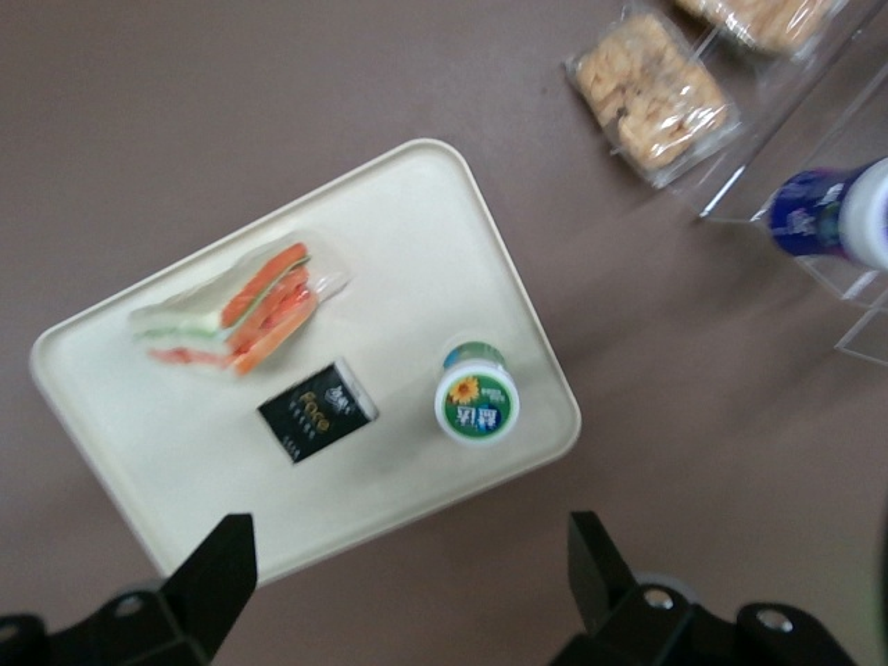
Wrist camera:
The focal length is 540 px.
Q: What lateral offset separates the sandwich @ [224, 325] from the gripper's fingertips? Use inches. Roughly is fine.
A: 5 to the left
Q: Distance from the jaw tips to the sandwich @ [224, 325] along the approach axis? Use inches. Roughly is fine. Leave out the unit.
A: 7
